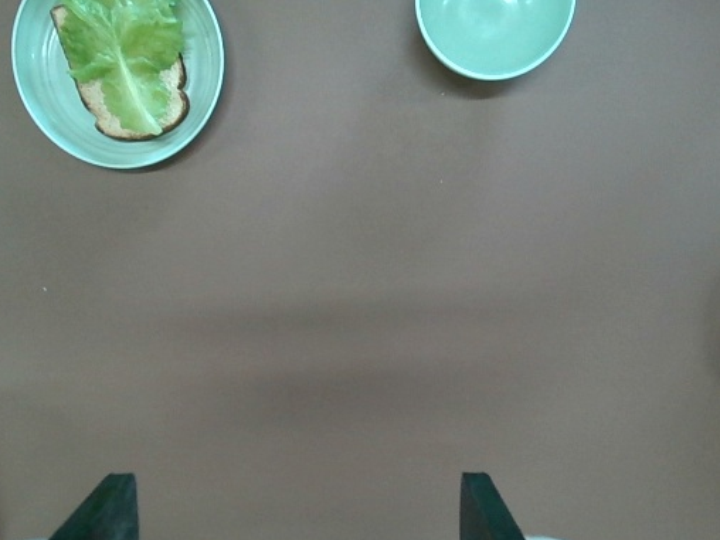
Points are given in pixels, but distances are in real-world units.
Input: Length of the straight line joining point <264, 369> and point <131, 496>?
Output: 0.421 metres
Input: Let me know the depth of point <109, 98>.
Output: 0.497 metres
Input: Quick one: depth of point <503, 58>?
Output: 0.509 metres
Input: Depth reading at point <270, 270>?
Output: 0.548 metres
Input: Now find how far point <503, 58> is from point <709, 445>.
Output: 0.447 metres
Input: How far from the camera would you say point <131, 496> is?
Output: 0.145 metres
